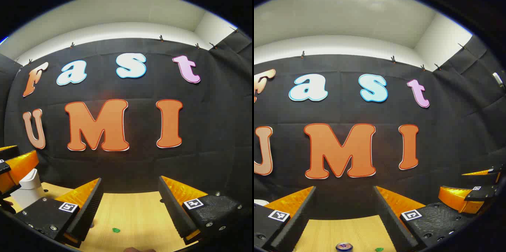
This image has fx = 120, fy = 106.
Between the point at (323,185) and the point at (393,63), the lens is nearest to the point at (323,185).
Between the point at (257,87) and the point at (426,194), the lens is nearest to the point at (257,87).
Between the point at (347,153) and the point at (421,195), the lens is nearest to the point at (347,153).
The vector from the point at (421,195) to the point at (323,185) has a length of 0.730 m.
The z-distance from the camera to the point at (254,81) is 0.464 m.
